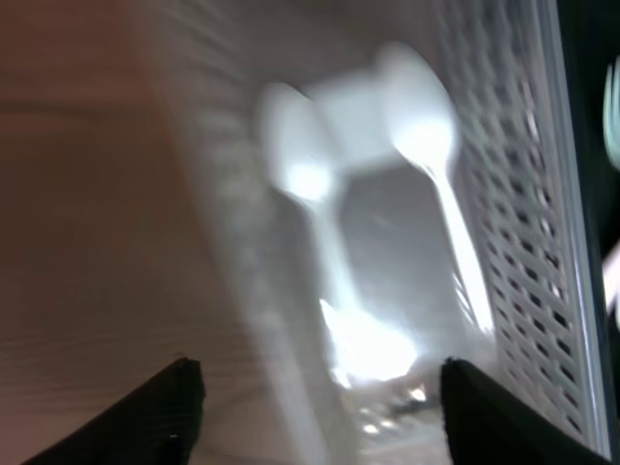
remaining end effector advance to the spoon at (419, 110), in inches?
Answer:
Roughly 6.4 inches.
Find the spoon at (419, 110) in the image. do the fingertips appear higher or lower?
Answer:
Lower.
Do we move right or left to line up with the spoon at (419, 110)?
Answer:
Right.
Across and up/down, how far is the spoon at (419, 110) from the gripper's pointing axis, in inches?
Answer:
Right by 2.2 inches, up by 1.3 inches.
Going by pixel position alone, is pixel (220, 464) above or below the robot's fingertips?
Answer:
Below.
